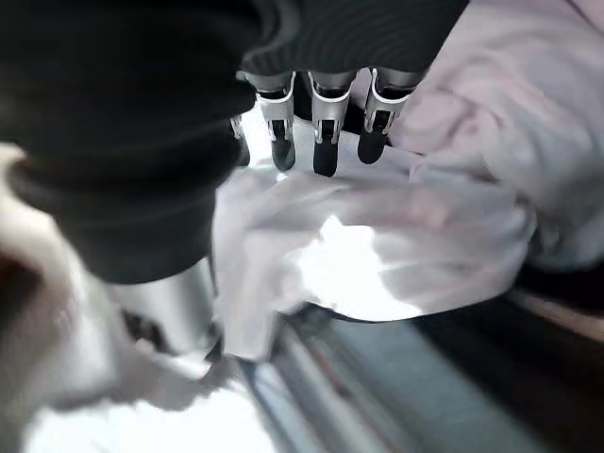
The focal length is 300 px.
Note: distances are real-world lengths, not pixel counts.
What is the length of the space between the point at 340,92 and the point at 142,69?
9.2cm

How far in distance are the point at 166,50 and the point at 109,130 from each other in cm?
1.5

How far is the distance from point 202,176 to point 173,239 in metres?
0.017

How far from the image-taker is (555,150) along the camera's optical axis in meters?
0.160

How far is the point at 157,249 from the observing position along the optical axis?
68mm

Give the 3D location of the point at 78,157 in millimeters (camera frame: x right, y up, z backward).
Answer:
(-35, 14, -50)

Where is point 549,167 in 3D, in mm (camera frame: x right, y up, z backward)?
(141, 39, -160)

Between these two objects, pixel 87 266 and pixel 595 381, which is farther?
pixel 595 381

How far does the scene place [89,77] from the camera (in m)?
0.042

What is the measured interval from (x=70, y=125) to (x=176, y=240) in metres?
0.030

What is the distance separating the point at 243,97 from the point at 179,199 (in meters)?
0.024

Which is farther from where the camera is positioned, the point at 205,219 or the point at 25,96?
the point at 205,219

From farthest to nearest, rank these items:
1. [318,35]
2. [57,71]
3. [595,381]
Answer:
[595,381]
[318,35]
[57,71]

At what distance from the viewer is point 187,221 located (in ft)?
0.218

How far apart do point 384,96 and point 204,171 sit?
8.5 centimetres

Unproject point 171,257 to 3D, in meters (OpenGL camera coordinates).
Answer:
(-0.028, -0.004, -0.071)

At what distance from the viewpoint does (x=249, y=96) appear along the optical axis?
0.062 metres

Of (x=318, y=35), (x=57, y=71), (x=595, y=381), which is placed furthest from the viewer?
(x=595, y=381)

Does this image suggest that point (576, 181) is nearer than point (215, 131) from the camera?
No

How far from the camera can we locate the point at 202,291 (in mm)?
85

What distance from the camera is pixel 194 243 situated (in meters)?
0.072

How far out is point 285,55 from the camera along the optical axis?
6.7 centimetres

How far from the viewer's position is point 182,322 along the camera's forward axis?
87mm
